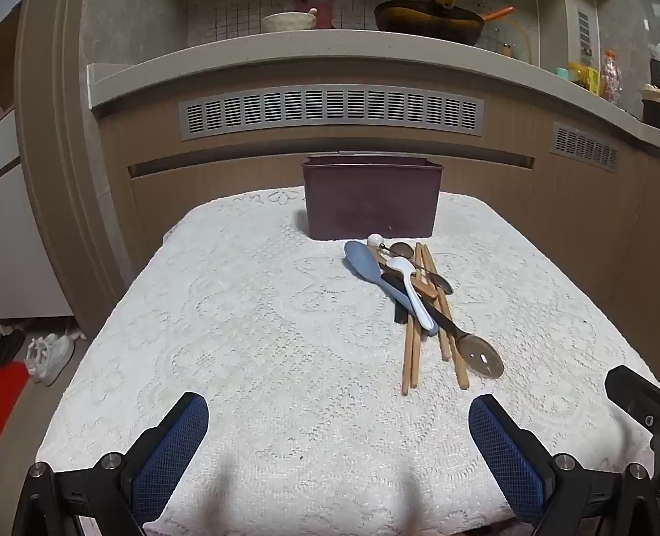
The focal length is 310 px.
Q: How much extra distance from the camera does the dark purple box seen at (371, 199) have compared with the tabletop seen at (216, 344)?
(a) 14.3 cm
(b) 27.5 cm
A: (a)
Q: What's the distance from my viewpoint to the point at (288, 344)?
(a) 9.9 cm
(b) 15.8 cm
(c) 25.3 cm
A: (c)
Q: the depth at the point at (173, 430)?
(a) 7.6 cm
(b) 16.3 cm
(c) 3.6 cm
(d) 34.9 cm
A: (a)
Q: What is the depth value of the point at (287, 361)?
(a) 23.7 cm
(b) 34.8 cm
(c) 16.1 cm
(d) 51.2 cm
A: (a)
